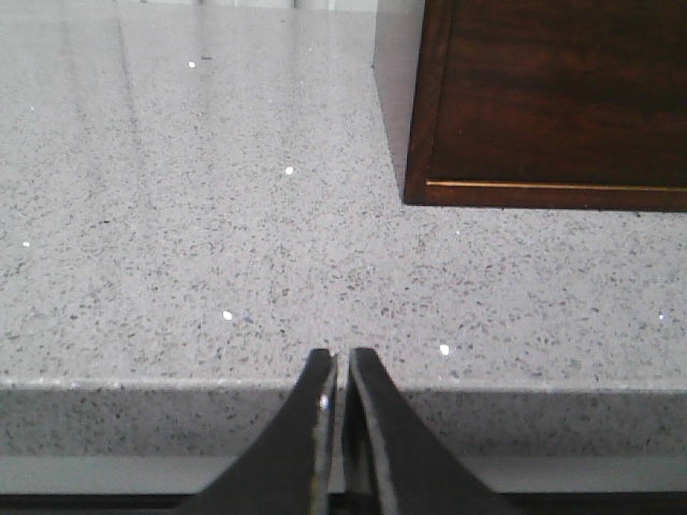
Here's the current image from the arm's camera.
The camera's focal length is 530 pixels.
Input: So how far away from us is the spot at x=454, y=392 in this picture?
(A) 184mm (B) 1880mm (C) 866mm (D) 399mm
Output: A
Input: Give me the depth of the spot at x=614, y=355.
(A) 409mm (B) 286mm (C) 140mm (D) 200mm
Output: D
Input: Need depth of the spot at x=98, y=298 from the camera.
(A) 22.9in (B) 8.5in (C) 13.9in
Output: B
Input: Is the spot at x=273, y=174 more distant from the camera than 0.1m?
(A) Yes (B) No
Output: A
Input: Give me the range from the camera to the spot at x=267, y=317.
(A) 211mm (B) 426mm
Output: A
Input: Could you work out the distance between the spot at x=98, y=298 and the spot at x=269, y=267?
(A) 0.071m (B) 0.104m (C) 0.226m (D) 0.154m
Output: A
